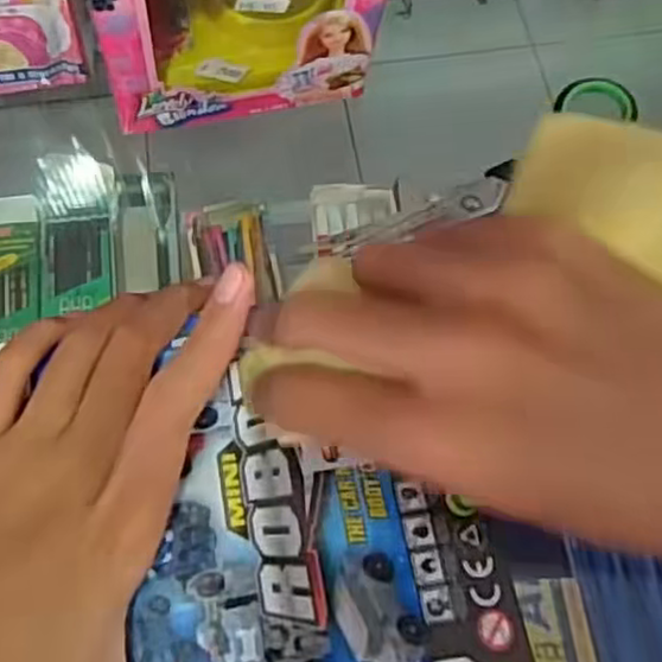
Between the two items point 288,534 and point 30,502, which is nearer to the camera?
point 30,502

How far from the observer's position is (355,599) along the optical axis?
0.246 meters

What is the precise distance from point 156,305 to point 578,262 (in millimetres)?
127

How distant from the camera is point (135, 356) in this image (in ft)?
0.778

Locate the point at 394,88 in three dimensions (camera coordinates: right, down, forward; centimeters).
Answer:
(13.4, -51.7, 166.7)

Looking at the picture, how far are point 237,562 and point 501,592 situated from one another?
7.3cm

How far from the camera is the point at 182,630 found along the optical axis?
239mm

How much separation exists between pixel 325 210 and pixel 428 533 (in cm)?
34.1

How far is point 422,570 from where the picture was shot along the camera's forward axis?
25.0 centimetres

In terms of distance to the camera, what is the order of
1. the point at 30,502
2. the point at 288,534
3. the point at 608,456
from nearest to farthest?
1. the point at 608,456
2. the point at 30,502
3. the point at 288,534

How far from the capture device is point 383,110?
168.9 centimetres

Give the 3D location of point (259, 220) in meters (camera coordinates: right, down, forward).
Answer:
(-0.049, -0.076, 0.538)

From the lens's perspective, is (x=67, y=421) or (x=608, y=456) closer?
(x=608, y=456)

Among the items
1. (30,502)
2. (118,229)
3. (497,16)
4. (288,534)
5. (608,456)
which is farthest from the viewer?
(497,16)

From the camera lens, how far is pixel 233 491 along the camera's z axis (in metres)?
0.251

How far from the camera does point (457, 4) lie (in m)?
1.578

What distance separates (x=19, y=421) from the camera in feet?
0.762

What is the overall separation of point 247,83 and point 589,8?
62.67 inches

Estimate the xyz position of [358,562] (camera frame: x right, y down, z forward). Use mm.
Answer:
(6, 63, 249)

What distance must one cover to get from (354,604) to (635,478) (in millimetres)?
91

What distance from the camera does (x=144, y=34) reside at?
0.880ft

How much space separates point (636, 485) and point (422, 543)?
3.01 inches

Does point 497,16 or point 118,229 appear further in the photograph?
point 497,16
